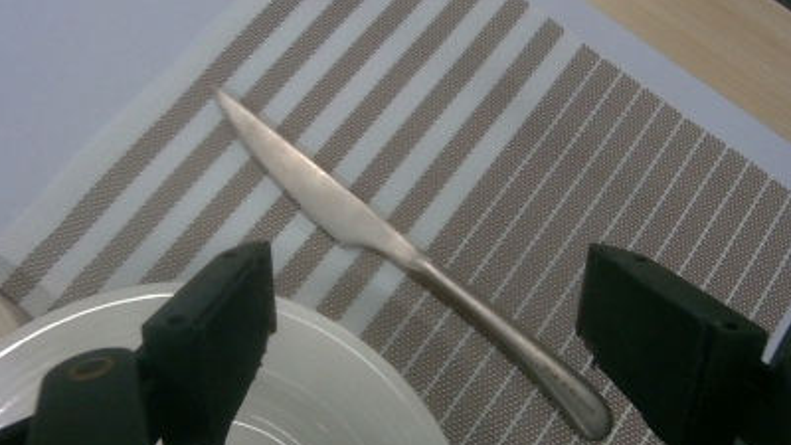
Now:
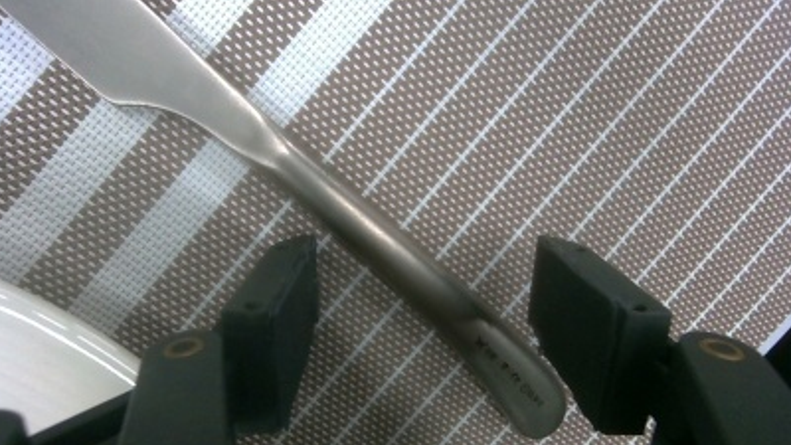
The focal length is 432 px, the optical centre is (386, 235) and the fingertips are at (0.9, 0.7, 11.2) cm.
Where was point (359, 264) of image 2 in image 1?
[468, 325]
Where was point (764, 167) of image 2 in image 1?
[732, 213]
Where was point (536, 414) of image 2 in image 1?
[592, 421]
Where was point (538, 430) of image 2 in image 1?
[596, 433]
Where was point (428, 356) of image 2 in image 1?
[515, 384]
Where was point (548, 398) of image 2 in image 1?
[599, 407]
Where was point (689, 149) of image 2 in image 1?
[677, 212]
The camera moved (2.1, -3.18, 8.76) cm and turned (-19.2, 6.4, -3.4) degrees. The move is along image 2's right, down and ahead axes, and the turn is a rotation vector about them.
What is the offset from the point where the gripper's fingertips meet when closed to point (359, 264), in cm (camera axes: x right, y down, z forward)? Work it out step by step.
In image 1: (468, 325)
Lens distortion: small
With the camera's turn undone = (468, 325) rotated by (19.2, -6.4, 3.4) degrees = (417, 182)
Parallax in y = 182 − 264 = -82 px
Pixels from centre = 182 − 235 = -53 px
Depth = (focal length × move down − pixels from centre × move ahead) ÷ parallax = (432 × (-3.18) − (-53) × 8.76) ÷ (-82) = (-1373.76 − (-464.28)) ÷ (-82) = -909.48 ÷ (-82) = 11.1 cm
Right of the camera = (x − centre x) × depth ÷ focal length = (359 − 386) × 11.1 ÷ 432 = -0.7 cm
Down from the camera = (y − centre y) × depth ÷ focal length = (264 − 235) × 11.1 ÷ 432 = 0.7 cm
From the fingertips = (right, down, depth) − fingertips = (-0.7, 0.7, 11.1) − (0.9, 0.7, 11.2) = (-1.6, 0.0, -0.1) cm
Between the fingers? yes
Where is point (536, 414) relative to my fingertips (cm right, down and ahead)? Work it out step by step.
In image 1: (592, 421)
Lens distortion: small
With the camera's turn undone = (592, 421) rotated by (19.2, -6.4, 3.4) degrees = (516, 271)
Parallax in y = 271 − 414 = -143 px
Pixels from centre = 271 − 235 = 36 px
Depth = (focal length × move down − pixels from centre × move ahead) ÷ parallax = (432 × (-3.18) − 36 × 8.76) ÷ (-143) = (-1373.76 − 315.36) ÷ (-143) = -1689.12 ÷ (-143) = 11.8 cm
Right of the camera = (x − centre x) × depth ÷ focal length = (536 − 386) × 11.8 ÷ 432 = 4.1 cm
Down from the camera = (y − centre y) × depth ÷ focal length = (414 − 235) × 11.8 ÷ 432 = 4.9 cm
From the fingertips = (right, down, depth) − fingertips = (4.1, 4.9, 11.8) − (0.9, 0.7, 11.2) = (3.2, 4.2, 0.6) cm
Between the fingers? no
